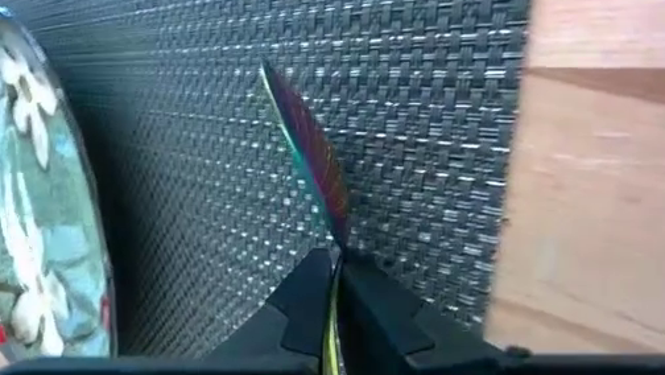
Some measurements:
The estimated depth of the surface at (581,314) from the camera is 0.088 m.
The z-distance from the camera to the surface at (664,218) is 0.078 m.
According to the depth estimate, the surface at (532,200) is 0.091 m from the camera.
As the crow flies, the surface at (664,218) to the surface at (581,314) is 0.024 m.
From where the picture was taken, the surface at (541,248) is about 0.091 m away.
